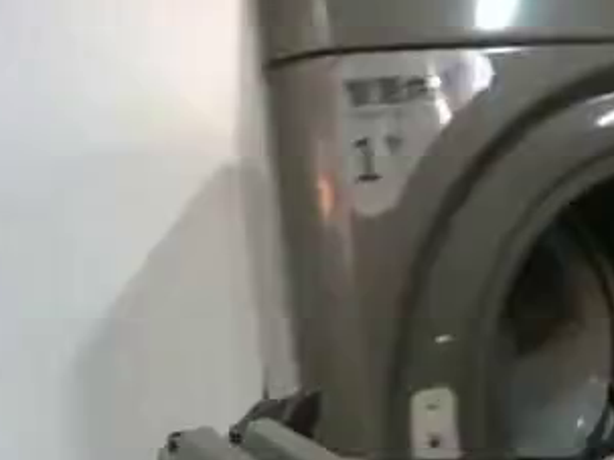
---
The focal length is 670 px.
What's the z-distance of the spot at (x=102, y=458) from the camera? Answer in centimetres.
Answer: 125.5
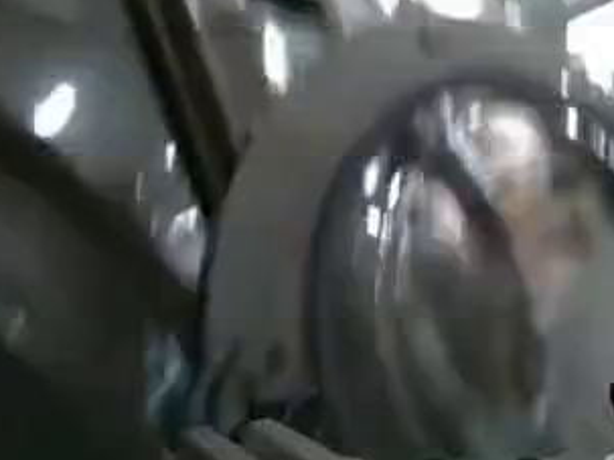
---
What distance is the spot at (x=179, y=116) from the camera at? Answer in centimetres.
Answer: 63.2
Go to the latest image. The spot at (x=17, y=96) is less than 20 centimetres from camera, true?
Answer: no
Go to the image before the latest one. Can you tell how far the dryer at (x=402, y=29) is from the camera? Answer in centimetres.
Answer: 51.8
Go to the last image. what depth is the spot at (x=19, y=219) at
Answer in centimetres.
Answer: 38.5
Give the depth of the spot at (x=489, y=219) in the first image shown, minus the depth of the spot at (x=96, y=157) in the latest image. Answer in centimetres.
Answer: 9.4
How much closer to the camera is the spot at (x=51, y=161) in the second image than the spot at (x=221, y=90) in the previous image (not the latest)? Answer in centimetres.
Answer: 98.8
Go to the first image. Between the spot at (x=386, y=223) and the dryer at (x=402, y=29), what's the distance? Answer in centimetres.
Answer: 15.3
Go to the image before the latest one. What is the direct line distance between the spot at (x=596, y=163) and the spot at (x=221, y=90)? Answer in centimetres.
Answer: 96.9
